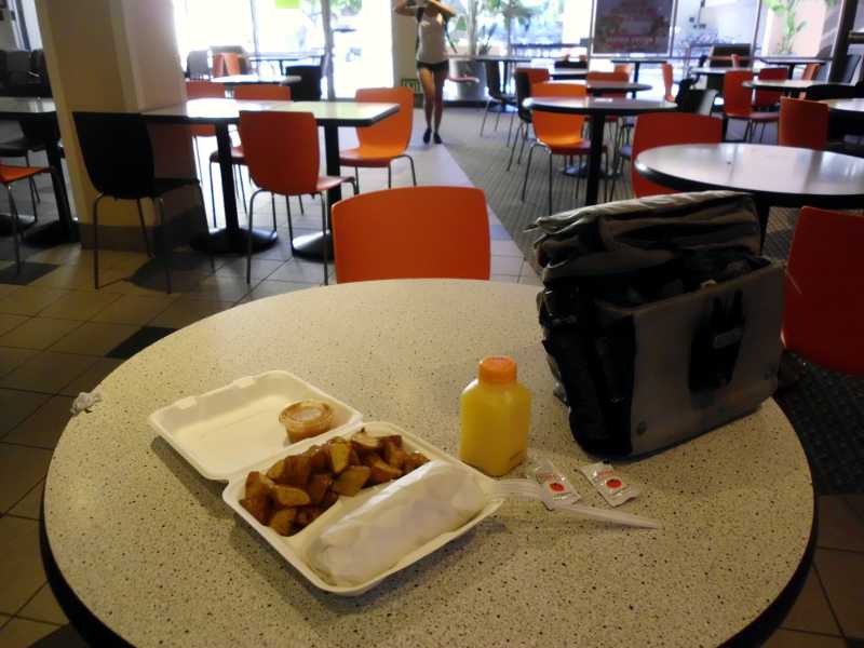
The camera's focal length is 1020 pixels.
The actual length of the plastic bottle of orange juice is close to 13.4 centimeters.
In reality, the plastic bottle of orange juice is 7.8 centimeters wide.
In reality, the black insulated bag is 30.9 centimeters wide.
The segment joining the black insulated bag @ (659, 316) and the ketchup packet @ (609, 483) has a length of 19.3 centimeters.
Seen from the camera, the ketchup packet @ (609, 483) lies at a depth of 113.8 centimeters.
